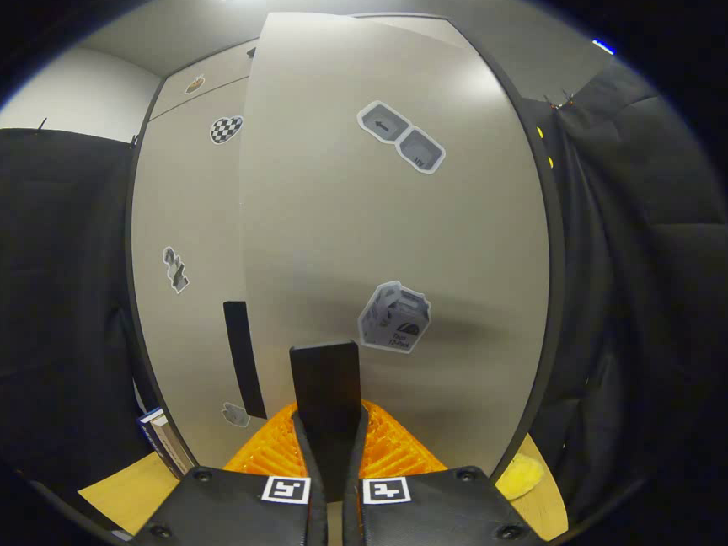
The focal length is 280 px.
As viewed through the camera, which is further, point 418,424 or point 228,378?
point 228,378

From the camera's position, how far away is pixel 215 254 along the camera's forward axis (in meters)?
0.255

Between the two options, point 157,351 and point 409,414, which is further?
point 157,351

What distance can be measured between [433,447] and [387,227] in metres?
0.249

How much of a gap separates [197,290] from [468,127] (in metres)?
0.333

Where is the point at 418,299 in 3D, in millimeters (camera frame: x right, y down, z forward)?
(41, 22, 200)

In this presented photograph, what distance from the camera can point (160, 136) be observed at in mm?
262

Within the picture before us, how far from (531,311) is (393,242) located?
0.470ft

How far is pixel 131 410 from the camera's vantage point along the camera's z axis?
0.642 m

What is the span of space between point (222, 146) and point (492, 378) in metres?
0.395

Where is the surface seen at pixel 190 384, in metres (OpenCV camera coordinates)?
(-0.232, 0.170, 0.279)

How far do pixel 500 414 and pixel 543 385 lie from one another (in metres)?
0.056

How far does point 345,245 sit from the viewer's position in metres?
0.188

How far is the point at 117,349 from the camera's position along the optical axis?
2.168 feet

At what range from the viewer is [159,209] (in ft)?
0.871

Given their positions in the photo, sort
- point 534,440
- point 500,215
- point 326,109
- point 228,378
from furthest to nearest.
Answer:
point 534,440 > point 228,378 > point 500,215 > point 326,109

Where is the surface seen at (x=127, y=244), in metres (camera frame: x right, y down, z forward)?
(-0.340, -0.055, 0.280)

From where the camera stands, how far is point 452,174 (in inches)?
7.69

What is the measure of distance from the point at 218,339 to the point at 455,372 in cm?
24.9

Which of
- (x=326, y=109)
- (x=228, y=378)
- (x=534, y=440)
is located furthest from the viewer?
(x=534, y=440)

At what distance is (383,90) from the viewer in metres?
0.186

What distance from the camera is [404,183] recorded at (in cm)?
19.2

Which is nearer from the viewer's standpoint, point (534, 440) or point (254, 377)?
point (254, 377)
